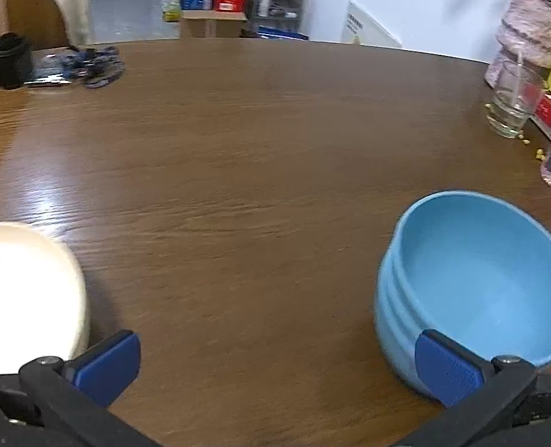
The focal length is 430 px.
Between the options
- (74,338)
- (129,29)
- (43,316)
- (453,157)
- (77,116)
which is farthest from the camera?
(129,29)

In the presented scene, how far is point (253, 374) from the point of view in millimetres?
306

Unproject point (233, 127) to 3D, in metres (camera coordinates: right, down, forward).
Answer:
(-0.052, -0.118, 0.519)

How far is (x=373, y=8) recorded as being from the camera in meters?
1.403

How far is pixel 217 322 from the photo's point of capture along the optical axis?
0.333 meters

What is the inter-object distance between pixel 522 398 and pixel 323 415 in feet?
0.772

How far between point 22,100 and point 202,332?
44.2 cm

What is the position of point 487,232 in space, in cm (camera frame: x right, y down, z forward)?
(17.6, 0.7, 32.7)

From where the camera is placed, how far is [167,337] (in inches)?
12.48

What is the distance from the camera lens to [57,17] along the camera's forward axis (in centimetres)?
69.9

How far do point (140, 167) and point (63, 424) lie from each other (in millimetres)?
407

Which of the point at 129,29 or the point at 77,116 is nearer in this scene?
the point at 77,116

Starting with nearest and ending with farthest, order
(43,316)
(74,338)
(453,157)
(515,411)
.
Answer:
1. (515,411)
2. (74,338)
3. (43,316)
4. (453,157)

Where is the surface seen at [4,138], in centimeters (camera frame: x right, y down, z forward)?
(-34.0, -10.7, 45.5)

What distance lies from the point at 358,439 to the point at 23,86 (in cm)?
62.3

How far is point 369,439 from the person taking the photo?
27.9 cm

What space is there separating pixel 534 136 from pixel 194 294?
639 mm

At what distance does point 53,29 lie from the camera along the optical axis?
0.715 metres

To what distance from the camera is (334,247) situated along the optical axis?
1.333ft

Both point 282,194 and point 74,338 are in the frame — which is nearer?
point 74,338

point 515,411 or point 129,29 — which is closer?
point 515,411

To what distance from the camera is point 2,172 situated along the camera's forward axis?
414 mm

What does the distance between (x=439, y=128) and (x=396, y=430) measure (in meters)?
0.458
